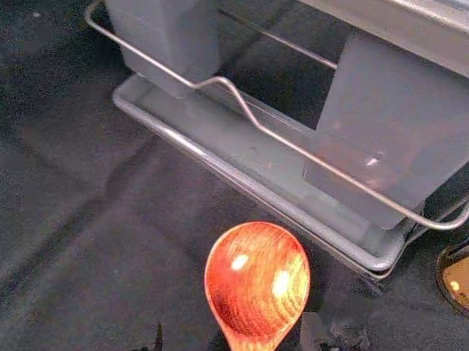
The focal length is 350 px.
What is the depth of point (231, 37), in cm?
32.4
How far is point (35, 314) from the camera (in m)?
0.224
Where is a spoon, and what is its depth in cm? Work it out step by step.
Location: (256, 272)
Edge pixels: (217, 320), (308, 291)
Apparent size = sqrt((308 - 217)^2 + (320 - 291)^2) = 96 px
Physical size ≈ 5.4 cm
Distance = focal length * physical size / apparent size = 350 * 5.4 / 96 = 19.7 cm
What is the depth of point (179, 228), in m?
0.243
